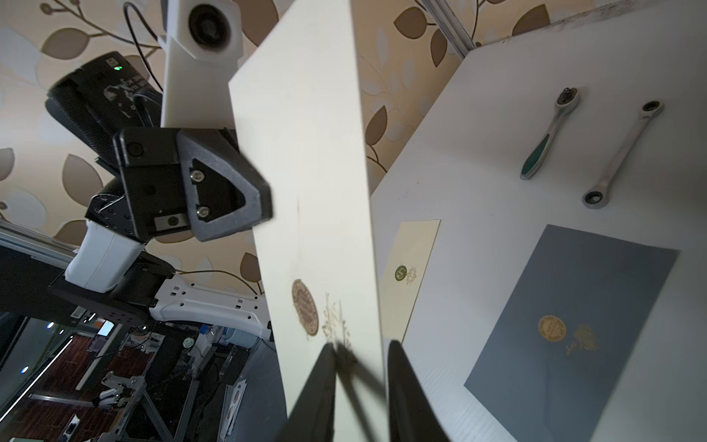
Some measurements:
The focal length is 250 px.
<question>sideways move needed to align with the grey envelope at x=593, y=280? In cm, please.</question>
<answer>right 24.3 cm</answer>
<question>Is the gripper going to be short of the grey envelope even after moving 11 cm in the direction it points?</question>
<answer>yep</answer>
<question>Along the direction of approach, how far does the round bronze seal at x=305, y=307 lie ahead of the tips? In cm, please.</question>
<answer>2.8 cm</answer>
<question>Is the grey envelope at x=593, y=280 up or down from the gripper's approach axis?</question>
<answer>down</answer>
